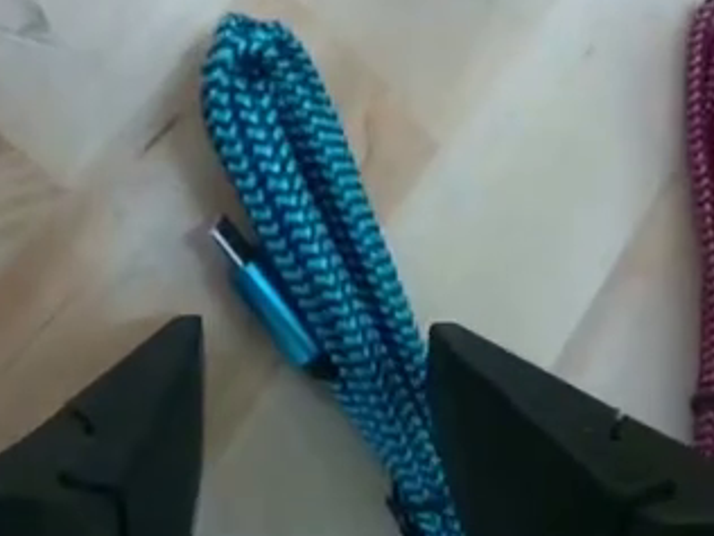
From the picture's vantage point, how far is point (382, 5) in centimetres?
13.0

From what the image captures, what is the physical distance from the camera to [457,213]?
143 millimetres

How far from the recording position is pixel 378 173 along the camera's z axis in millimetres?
133

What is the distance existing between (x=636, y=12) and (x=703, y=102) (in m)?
0.024

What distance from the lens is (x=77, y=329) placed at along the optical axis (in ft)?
0.352

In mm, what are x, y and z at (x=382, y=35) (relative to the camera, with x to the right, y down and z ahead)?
(4, -42, 131)

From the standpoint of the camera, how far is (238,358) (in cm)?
11.8

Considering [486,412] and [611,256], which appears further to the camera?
[611,256]

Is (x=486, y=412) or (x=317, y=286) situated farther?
(x=317, y=286)

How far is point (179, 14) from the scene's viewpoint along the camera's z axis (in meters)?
0.112

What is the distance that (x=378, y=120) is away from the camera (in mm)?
132

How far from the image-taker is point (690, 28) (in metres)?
0.165

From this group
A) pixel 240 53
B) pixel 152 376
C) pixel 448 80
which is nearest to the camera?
pixel 152 376

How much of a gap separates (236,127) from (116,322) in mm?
35

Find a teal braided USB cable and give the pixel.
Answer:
(310, 295)

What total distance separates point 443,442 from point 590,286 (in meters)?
0.072

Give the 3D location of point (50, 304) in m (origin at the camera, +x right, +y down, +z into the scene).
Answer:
(-0.046, 0.006, 0.105)
